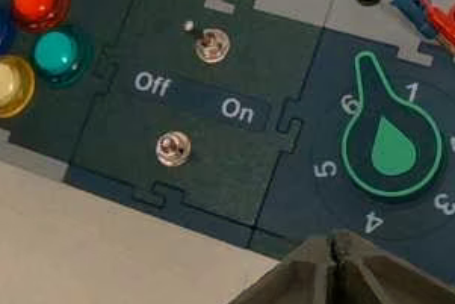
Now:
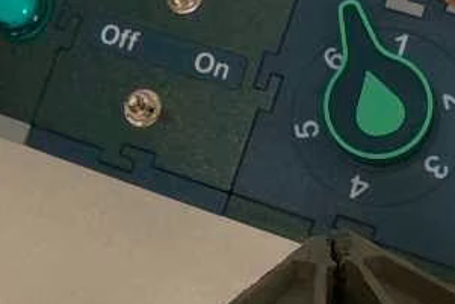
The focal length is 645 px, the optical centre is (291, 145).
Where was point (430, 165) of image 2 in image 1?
[439, 203]
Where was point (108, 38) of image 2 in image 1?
[141, 84]
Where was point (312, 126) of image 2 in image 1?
[330, 166]
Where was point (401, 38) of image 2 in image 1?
[411, 86]
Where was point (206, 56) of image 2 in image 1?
[232, 102]
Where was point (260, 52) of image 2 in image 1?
[282, 98]
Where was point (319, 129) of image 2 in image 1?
[337, 169]
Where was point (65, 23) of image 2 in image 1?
[102, 71]
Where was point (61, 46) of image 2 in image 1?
[98, 91]
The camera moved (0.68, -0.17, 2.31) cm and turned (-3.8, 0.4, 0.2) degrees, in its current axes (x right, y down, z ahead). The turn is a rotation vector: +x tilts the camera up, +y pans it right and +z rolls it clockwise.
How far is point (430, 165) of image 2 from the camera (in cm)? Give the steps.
In image 1: (439, 203)
Lens distortion: small
Without the rotation = (439, 203) rotated by (3.8, -0.4, -0.2) degrees = (434, 160)
Parallax in y = 160 - 165 = -5 px, too small to triangulate
Depth ≈ 25.8 cm
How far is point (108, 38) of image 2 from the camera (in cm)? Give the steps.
In image 1: (141, 84)
Lens distortion: small
Without the rotation = (141, 84) rotated by (3.8, -0.4, -0.2) degrees = (135, 41)
Parallax in x = 135 - 108 = 27 px
Pixels from centre = 135 - 291 = -156 px
Depth = (focal length * move right - pixels from centre * move ahead) / parallax = (645 * 0.68 - (-156) * 2.31) / 27 = (438.6 - (-360.36)) / 27 = 798.96 / 27 = 29.6 cm
